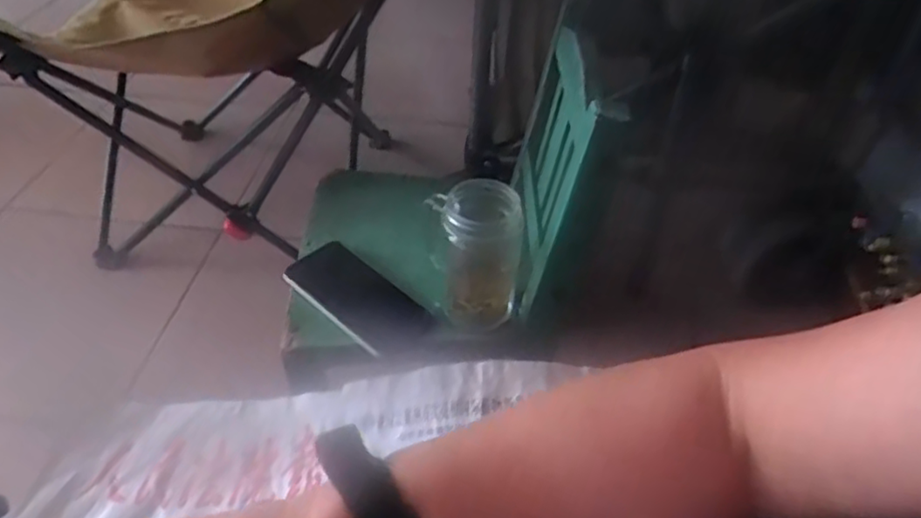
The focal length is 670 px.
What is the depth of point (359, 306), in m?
0.69
